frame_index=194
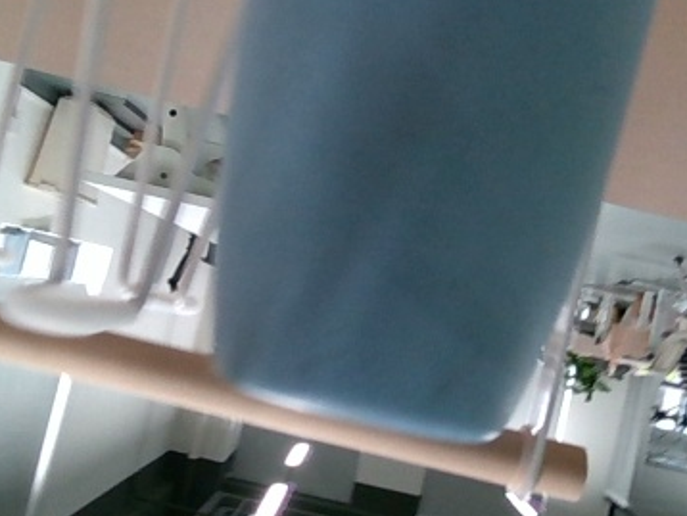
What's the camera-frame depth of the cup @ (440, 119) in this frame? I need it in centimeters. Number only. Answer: 12.6
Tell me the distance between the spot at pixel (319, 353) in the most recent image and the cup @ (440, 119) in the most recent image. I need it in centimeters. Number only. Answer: 4.6
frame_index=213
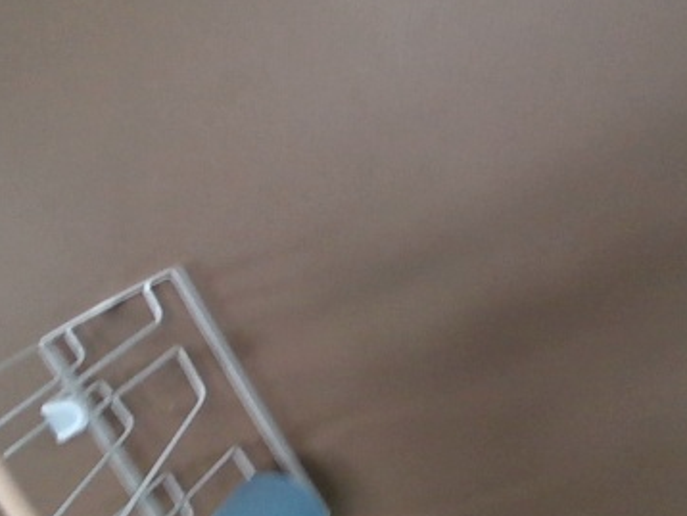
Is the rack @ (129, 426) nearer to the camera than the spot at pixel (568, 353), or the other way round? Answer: spot at pixel (568, 353)
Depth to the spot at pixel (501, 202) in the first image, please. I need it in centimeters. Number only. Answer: 13.0
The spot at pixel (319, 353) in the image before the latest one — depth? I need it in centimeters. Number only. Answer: 13.2
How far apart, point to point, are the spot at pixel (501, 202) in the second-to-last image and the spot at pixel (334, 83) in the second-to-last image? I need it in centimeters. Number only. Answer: 3.6
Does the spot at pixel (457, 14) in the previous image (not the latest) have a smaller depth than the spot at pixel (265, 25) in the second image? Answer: yes
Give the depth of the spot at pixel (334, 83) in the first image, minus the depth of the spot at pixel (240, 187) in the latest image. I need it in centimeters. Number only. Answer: -38.3
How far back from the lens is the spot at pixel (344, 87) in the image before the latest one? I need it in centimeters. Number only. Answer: 12.7
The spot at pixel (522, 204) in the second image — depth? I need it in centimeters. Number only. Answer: 47.2
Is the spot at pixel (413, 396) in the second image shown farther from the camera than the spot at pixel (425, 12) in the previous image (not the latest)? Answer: yes
